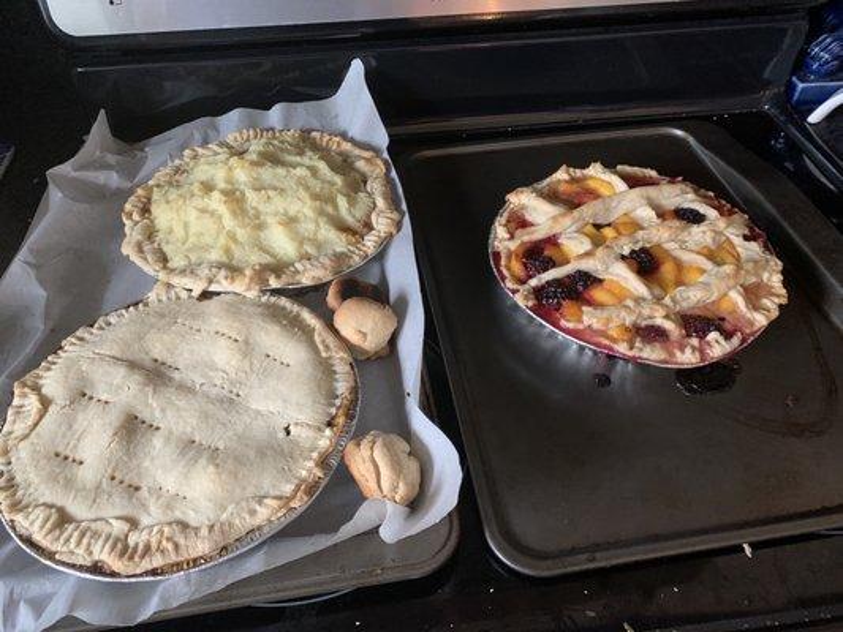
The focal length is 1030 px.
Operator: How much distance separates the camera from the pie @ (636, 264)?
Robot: 80.8 centimetres
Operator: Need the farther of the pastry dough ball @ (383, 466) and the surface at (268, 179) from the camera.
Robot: the surface at (268, 179)
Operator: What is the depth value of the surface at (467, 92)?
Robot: 90.4 centimetres
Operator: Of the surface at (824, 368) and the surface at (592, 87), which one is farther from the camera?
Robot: the surface at (592, 87)
